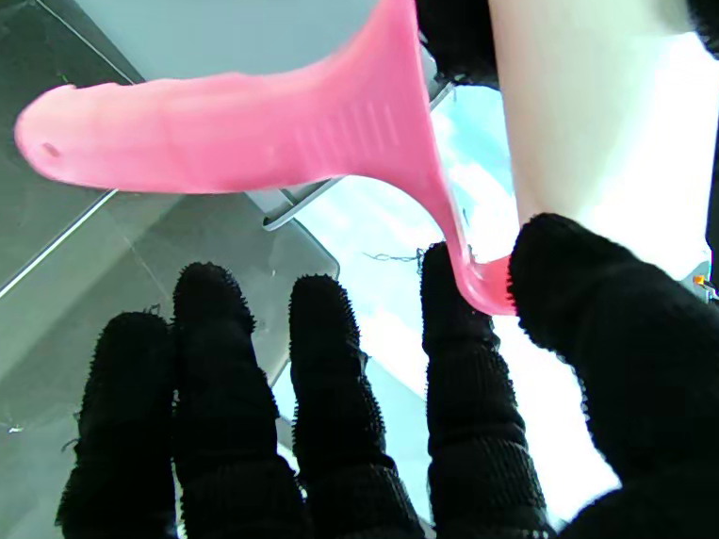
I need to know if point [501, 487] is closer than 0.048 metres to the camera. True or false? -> false
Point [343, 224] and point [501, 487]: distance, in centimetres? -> 49.6 centimetres
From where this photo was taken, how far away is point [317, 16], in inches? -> 11.9 inches
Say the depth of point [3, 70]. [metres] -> 0.439 metres
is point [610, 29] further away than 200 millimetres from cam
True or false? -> false
